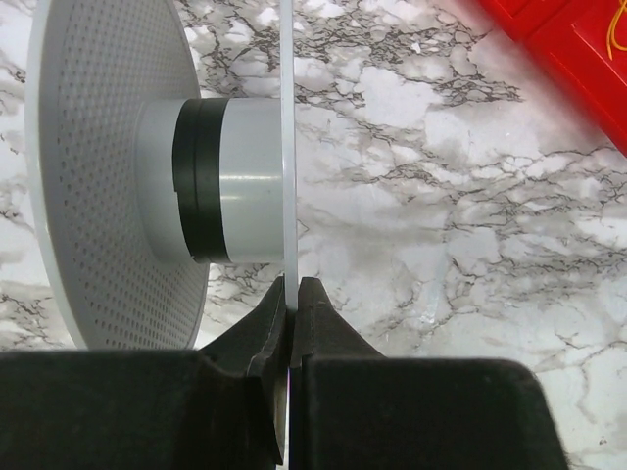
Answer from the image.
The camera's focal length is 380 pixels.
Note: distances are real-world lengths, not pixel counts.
> Tell me how far it is between pixel (x=204, y=27) and pixel (x=602, y=213).
About 34.3 centimeters
> Tell me how far it is between pixel (x=95, y=34) and pixel (x=577, y=223).
About 34.2 centimeters
> Tell me how far it is between pixel (x=595, y=56) and pixel (x=564, y=343).
About 22.1 centimeters
> Are the camera and pixel (x=573, y=183) less than 20 centimeters apart?
No
> Give the depth of pixel (x=95, y=34) relative to the camera.
About 11.3 centimeters
> Find the distance between pixel (x=577, y=223) and the camera.
About 30.8 centimeters
